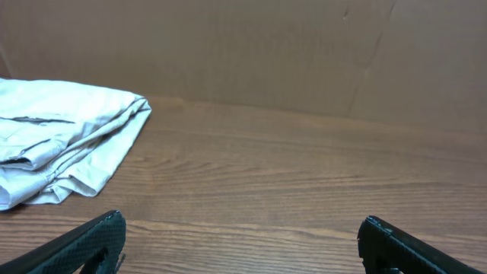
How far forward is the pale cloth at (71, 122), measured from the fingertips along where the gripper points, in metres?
0.254
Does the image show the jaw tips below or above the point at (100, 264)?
above
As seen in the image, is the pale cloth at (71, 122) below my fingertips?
no
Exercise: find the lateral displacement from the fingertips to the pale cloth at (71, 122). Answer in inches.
left by 9.8
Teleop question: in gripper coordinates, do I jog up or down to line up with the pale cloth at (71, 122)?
down
